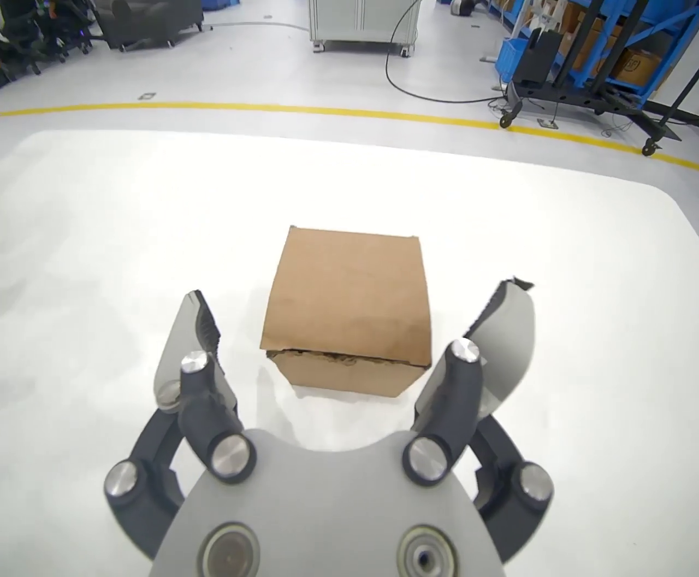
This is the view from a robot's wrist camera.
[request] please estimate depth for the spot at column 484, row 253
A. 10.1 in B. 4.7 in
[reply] A
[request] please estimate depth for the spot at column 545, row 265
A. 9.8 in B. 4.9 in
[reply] A
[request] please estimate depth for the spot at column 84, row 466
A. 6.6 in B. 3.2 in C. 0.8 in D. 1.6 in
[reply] A
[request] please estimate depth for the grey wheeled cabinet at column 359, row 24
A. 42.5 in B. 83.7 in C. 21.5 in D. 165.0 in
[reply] B
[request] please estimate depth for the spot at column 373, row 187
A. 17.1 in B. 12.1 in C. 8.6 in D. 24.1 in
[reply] B
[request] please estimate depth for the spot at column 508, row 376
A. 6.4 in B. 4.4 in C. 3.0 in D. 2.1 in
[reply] C
